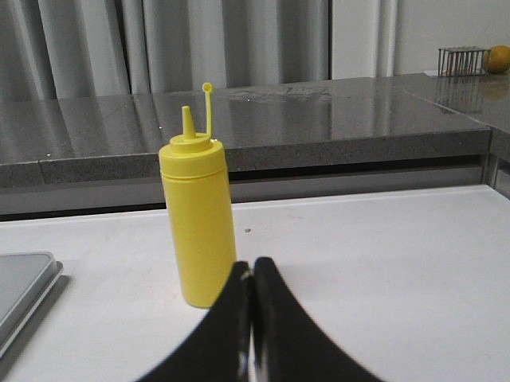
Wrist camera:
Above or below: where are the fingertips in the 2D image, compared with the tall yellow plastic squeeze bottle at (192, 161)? Below.
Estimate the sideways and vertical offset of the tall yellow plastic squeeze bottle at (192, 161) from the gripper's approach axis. Left 5.3 cm / down 2.8 cm.
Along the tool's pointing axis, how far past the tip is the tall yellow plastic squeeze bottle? Approx. 21.9 cm.
